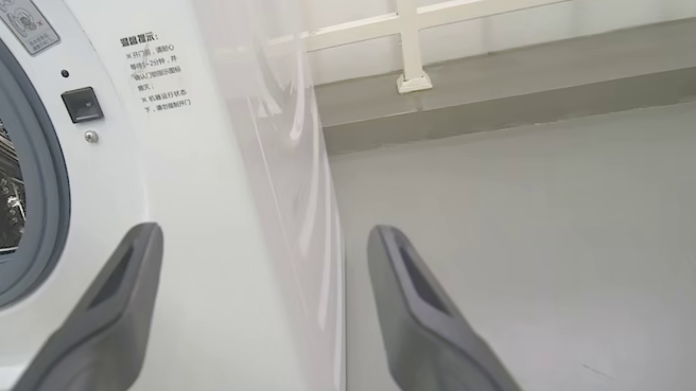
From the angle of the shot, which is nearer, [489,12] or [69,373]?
[69,373]

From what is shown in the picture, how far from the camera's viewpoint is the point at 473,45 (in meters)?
1.150

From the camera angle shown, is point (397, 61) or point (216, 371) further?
point (397, 61)

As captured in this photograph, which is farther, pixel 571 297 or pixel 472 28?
pixel 472 28

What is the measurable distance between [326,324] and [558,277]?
368 mm

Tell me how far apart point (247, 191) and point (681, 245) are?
678mm

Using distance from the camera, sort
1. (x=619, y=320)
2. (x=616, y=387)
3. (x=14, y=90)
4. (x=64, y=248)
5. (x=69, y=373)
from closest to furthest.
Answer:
(x=69, y=373)
(x=14, y=90)
(x=64, y=248)
(x=616, y=387)
(x=619, y=320)

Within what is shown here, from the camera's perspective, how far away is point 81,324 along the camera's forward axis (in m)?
0.075

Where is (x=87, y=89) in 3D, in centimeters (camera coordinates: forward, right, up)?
(29.5, -15.9, 6.5)

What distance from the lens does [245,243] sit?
342mm

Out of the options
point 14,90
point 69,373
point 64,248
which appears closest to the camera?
point 69,373

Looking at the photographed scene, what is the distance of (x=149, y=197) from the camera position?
0.322m

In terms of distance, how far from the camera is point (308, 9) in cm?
101.2

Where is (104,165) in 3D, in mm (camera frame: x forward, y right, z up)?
(329, -163, 19)

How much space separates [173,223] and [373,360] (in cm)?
42.3

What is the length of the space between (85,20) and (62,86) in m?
0.061

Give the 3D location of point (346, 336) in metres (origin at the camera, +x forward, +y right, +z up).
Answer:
(0.727, -0.004, -0.190)

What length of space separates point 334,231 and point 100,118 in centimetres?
48.3

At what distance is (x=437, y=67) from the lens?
46.45 inches

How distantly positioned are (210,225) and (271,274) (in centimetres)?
5.6

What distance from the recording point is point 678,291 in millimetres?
713

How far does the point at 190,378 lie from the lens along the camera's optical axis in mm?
422

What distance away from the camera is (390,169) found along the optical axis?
1.042 meters
